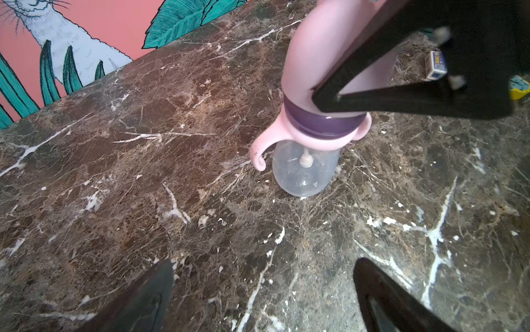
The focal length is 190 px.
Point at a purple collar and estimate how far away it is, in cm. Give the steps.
Location: (315, 125)
Endpoints: (286, 114), (355, 129)
Size in pixels = √((355 − 286)² + (129 − 114)²) = 71 px
Actual size ≈ 5.2 cm
Depth = focal length × actual size ÷ size in pixels = 190 × 5.2 ÷ 71 = 13.9 cm
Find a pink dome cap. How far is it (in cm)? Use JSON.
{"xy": [310, 54], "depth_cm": 11.0}
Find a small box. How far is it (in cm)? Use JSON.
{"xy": [435, 64], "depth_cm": 35.3}
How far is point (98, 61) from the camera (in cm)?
39.7
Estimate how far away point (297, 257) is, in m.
0.222
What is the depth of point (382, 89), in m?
0.097
